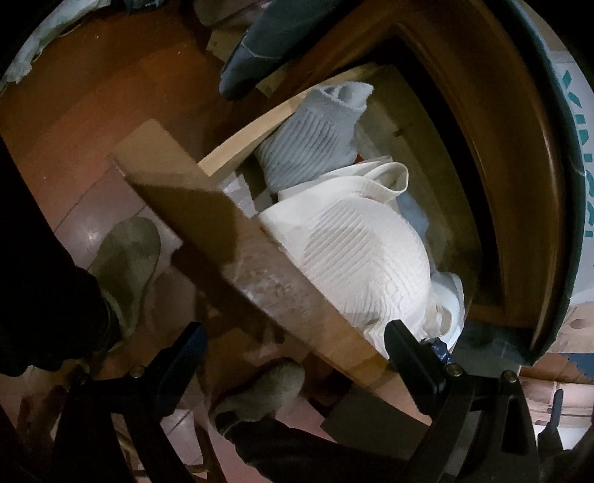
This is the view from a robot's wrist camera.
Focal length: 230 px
- Could you check which is nearer to the camera, the surface at (475, 325) or the surface at (219, 345)?
- The surface at (475, 325)
- The surface at (161, 321) and the surface at (463, 396): which of them is farther from the lens?
- The surface at (161, 321)
- If I'm looking through this camera, how far away is the surface at (180, 356)? No need to be exact. Say it as you would aloud.
- Eight centimetres
